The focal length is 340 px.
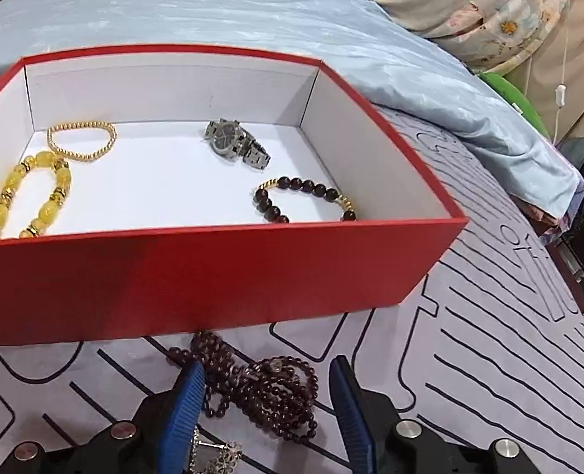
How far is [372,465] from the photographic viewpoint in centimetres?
6.5

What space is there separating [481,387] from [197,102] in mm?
272

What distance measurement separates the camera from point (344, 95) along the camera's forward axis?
0.740ft

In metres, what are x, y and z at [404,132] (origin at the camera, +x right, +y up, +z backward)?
(0.124, 0.116, -0.352)

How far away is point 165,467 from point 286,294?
83 mm

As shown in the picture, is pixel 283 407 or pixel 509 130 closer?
pixel 283 407

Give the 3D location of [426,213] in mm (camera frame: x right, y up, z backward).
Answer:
(67, 13, -162)

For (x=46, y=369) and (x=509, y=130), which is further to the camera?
(x=509, y=130)

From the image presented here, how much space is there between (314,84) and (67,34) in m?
0.279

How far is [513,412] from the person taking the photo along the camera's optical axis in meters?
0.154

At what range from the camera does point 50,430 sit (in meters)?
0.091

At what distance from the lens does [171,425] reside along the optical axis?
0.074m

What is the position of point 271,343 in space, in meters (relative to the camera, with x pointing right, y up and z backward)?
(-0.009, -0.047, -0.147)

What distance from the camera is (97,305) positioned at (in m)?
0.104

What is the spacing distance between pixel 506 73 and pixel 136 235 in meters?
1.387

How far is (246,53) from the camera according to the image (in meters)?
0.227

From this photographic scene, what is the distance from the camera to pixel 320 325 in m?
0.160

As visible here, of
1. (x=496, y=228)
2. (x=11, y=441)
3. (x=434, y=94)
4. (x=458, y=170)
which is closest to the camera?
(x=11, y=441)

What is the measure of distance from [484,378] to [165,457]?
17.7 cm

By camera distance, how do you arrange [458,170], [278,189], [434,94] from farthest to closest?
1. [434,94]
2. [458,170]
3. [278,189]

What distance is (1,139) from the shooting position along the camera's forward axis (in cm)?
14.5

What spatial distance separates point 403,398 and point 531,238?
0.262m
